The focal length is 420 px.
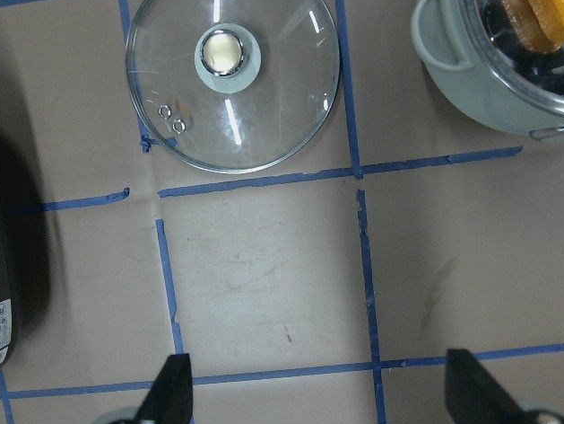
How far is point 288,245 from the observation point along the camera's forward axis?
498 mm

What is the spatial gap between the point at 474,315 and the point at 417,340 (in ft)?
0.242

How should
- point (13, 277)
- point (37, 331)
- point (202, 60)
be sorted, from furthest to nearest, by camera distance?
point (37, 331) → point (13, 277) → point (202, 60)

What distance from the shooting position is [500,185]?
475 mm

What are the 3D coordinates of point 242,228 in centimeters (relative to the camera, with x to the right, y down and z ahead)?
(-4.7, 2.0, 49.9)

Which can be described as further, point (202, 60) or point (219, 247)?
point (219, 247)

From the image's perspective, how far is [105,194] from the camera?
19.78 inches

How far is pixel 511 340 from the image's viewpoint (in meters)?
0.498

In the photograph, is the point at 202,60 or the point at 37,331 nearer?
the point at 202,60

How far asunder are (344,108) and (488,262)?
24.7 cm

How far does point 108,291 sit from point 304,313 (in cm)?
24.4

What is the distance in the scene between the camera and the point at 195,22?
47.1 cm

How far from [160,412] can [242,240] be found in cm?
39.0

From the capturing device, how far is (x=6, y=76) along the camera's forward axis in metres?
0.490

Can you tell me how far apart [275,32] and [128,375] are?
457mm

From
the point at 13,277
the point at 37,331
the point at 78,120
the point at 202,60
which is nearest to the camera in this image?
the point at 202,60

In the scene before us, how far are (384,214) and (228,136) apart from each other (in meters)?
0.204

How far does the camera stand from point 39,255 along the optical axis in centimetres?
51.7

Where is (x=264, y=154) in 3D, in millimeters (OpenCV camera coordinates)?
(-20, -67, 486)

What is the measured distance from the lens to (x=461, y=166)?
1.558 feet

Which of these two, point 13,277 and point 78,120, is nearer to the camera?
point 13,277

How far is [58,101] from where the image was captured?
1.610 ft

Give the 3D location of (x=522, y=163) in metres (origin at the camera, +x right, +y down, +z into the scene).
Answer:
(0.273, -0.054, 0.471)
